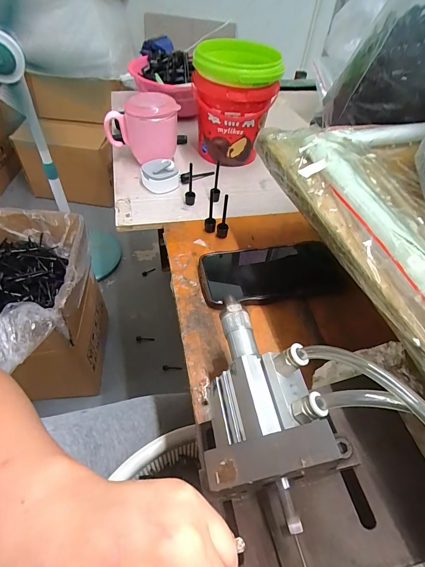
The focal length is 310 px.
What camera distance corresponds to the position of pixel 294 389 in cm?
20.3

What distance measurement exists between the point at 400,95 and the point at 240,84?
20.3cm

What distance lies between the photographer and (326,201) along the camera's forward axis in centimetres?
25.7

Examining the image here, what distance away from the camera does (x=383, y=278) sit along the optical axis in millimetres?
202

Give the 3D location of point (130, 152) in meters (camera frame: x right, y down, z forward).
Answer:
(-0.140, -0.222, 0.534)

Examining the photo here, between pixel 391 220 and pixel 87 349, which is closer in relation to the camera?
pixel 391 220

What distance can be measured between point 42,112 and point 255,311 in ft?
5.174

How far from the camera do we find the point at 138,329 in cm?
114.4

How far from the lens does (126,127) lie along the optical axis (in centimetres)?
48.7

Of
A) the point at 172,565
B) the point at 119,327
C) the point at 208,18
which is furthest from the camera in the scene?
the point at 208,18

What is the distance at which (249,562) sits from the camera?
198 mm

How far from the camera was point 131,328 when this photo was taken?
3.769ft

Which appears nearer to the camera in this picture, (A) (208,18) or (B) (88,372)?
(B) (88,372)

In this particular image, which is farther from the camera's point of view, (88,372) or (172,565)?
(88,372)

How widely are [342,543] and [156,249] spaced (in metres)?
1.276

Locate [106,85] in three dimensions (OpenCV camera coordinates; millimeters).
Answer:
(-395, -738, 1174)

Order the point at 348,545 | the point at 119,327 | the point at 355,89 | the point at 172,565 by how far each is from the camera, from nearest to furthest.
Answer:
the point at 172,565 → the point at 348,545 → the point at 355,89 → the point at 119,327

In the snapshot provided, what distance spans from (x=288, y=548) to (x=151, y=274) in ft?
3.874

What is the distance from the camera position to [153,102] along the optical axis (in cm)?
46.3

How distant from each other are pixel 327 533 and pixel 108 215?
5.216 ft

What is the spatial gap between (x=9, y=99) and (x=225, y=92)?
5.736ft

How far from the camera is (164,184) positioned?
0.479 m

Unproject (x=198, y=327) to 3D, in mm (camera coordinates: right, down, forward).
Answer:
(-15, 47, 333)
